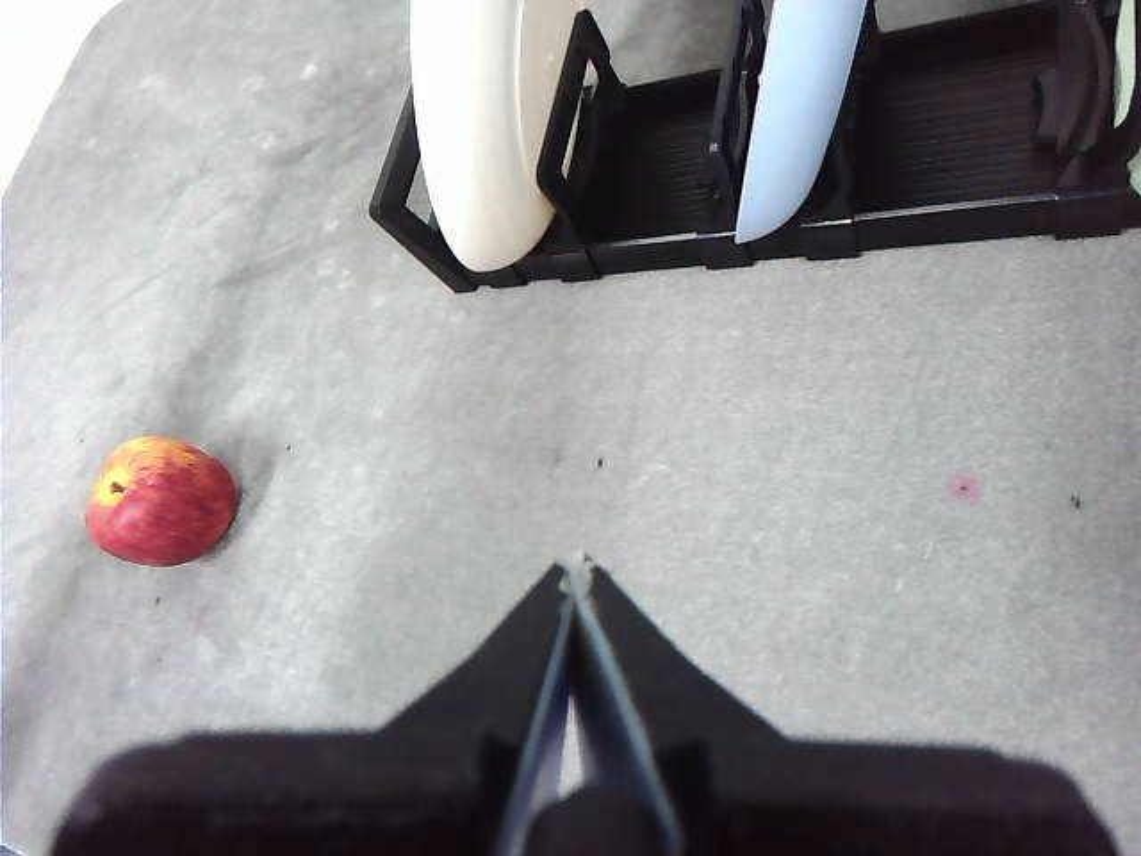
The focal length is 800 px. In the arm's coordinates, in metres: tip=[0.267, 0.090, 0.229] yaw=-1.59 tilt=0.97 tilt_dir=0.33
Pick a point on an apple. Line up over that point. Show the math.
Apple: pixel (164, 498)
Where the gripper would land: (845, 776)
Offset right in the picture ≈ -0.330 m
Offset up in the picture ≈ 0.146 m
Picture right, in the arm's axes = (cos(yaw), sin(yaw)) = (cos(-1.59), sin(-1.59)) = (-0.019, -1.000)
Picture up, in the arm's axes = (-sin(yaw), cos(yaw)) = (1.000, -0.019)
Move = offset right × picture right + offset up × picture up = -0.330 × (-0.019, -1.000) + 0.146 × (1.000, -0.019) = (0.152, 0.327) m
Goal = tip + move = (0.267, 0.090) + (0.152, 0.327) = (0.419, 0.417) m
Distance to move = √(0.152² + 0.327²) = 0.361 m
Lined up already (within 0.02 m)? 0.361 ≥ 0.02, so no
